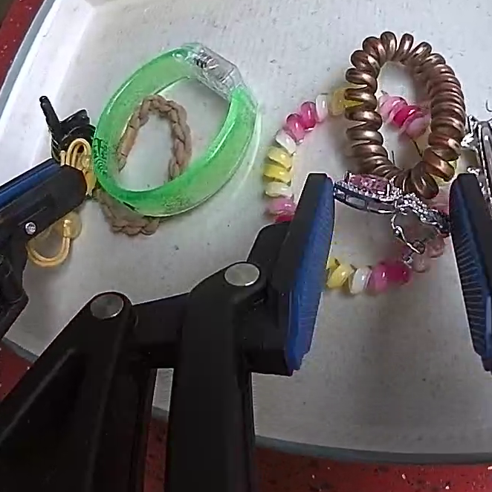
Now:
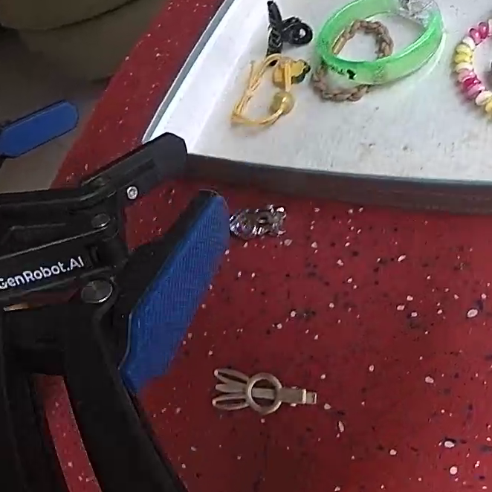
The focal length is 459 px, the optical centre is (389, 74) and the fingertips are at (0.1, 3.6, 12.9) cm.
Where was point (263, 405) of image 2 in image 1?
out of view
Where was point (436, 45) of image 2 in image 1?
[246, 141]
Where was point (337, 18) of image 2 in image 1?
[117, 102]
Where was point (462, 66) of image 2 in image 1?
[276, 189]
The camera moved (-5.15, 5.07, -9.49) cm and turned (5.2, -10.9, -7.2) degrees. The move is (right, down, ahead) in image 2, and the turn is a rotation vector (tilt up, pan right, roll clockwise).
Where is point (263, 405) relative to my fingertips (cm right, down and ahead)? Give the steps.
In image 1: out of view, so can't triangulate
Depth ≈ 15.8 cm
Right of the camera ≈ -5.6 cm
Down from the camera ≈ 14.6 cm
Offset = (right, down, depth) - fingertips = (-5.6, 14.6, 15.8) - (0.1, 3.6, 12.9) = (-5.7, 11.0, 2.9) cm
If I closed now, would that point be between the fingertips? no
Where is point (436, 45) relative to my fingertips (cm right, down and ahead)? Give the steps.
In image 1: (246, 141)
Lens distortion: small
With the camera's turn undone = (246, 141) rotated by (-5.2, 10.9, 7.2) degrees = (326, 168)
Shift in y = 168 - 45 = 123 px
Pixels from centre = 168 - 74 = 94 px
Depth = (focal length × move down - pixels from centre × move ahead) / shift = (459 × 5.07 - 94 × (-9.49)) / 123 = (2327.13 - (-892.06)) / 123 = 3219.19 / 123 = 26.2 cm
Right of the camera = (x - centre x) × depth / focal length = (436 - 389) × 26.2 / 459 = 2.7 cm
Down from the camera = (y - centre y) × depth / focal length = (45 - 74) × 26.2 / 459 = -1.7 cm
Offset = (right, down, depth) - fingertips = (2.7, -1.7, 26.2) - (0.1, 3.6, 12.9) = (2.6, -5.3, 13.3) cm
If I closed now, would that point be between the fingertips? no
